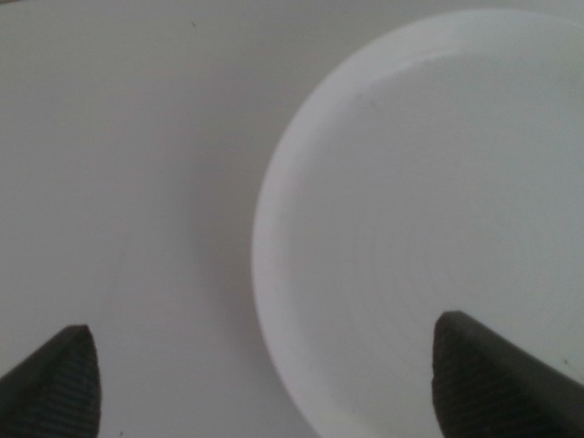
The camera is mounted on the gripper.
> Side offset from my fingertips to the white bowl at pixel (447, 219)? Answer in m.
About 0.077 m right, I think.
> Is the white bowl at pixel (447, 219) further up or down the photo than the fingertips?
The white bowl at pixel (447, 219) is further up in the photo.
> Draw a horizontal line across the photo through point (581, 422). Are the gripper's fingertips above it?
Yes.
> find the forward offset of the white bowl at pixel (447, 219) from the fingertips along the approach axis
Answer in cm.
Around 11.3 cm forward.
